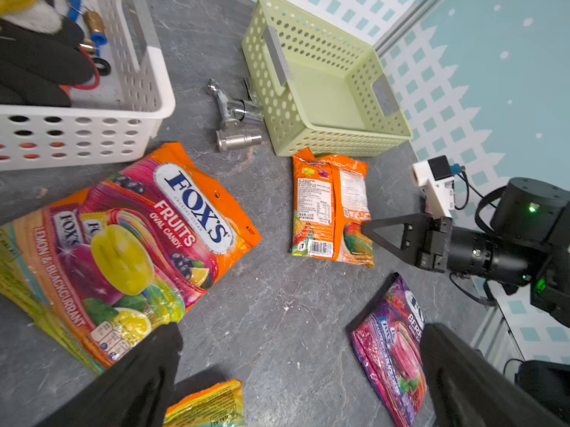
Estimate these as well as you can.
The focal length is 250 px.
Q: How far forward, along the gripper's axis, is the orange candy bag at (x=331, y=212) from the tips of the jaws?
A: About 241 mm, forward only.
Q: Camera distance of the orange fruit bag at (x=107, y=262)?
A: The orange fruit bag at (x=107, y=262) sits about 185 mm away.
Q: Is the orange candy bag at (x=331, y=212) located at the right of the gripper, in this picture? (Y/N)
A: Y.
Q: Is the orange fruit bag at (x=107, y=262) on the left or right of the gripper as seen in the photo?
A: My answer: left.
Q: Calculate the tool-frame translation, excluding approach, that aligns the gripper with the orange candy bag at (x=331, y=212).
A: To line the gripper up with the orange candy bag at (x=331, y=212) in its own frame, it should move 49 mm to the right and 88 mm down.
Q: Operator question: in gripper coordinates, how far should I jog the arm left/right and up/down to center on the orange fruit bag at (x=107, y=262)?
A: In the gripper frame, pointing the fingers straight at the orange fruit bag at (x=107, y=262) calls for a shift of 138 mm to the left and 36 mm down.
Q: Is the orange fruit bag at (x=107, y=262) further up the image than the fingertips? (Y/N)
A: Y.
